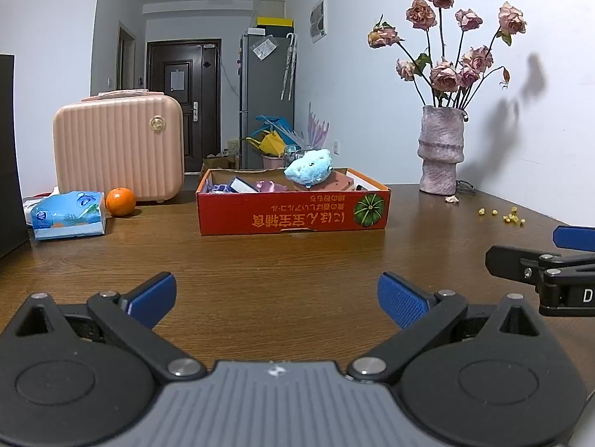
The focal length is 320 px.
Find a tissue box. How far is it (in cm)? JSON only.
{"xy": [73, 214], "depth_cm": 44.8}
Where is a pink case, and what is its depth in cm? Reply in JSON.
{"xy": [113, 141], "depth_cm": 60.5}
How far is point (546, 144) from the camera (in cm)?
59.5
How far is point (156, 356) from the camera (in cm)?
6.3
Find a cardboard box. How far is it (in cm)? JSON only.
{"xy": [299, 208], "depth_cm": 50.9}
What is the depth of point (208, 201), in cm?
48.7
